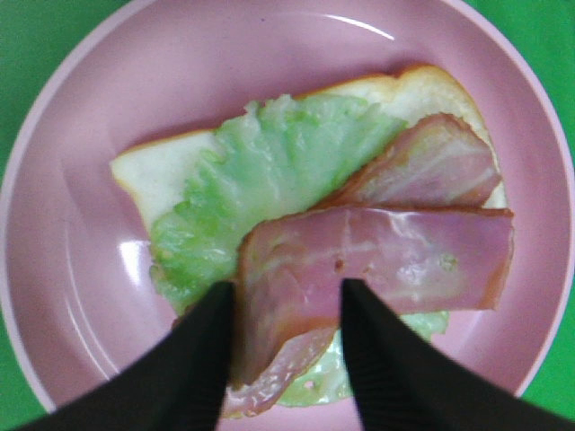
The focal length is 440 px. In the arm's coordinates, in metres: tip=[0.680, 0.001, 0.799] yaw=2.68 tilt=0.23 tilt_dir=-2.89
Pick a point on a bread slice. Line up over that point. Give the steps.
Bread slice: at (153, 171)
Spot straight below the gripper: (272, 280)
Error right in the picture ≈ -0.037 m
Error up in the picture ≈ 0.032 m
Picture right, in the arm's axes = (cos(yaw), sin(yaw)) = (cos(2.68), sin(2.68)) = (-0.895, 0.445)
Picture up, in the arm's axes = (-sin(yaw), cos(yaw)) = (-0.445, -0.895)
Move = error right × picture right + error up × picture up = -0.037 × (-0.895, 0.445) + 0.032 × (-0.445, -0.895) = (0.019, -0.045) m
New position = tip + move = (0.680, 0.001) + (0.019, -0.045) = (0.699, -0.044) m
Length of the move = √(0.019² + (-0.045)²) = 0.049 m
Lined up to begin with (within 0.02 m)? 0.049 ≥ 0.02, so no
